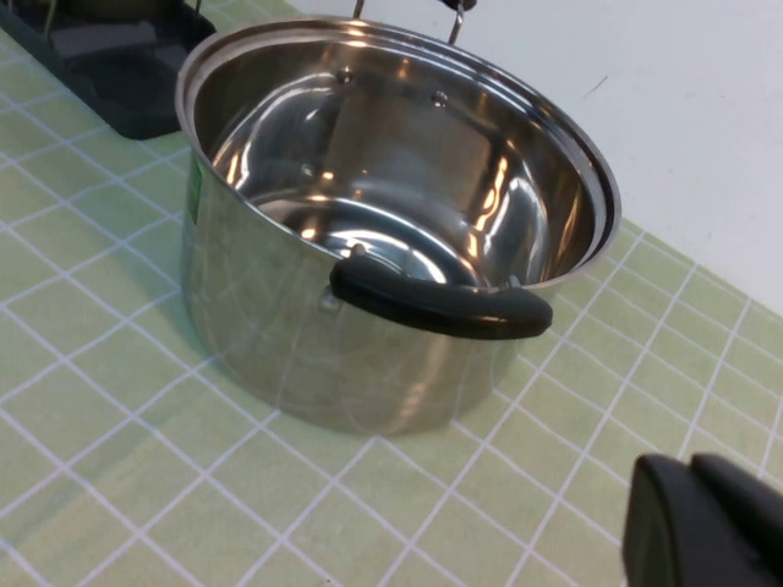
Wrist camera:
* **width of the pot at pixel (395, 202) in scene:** 21.7 cm
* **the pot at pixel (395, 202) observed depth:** 52.7 cm
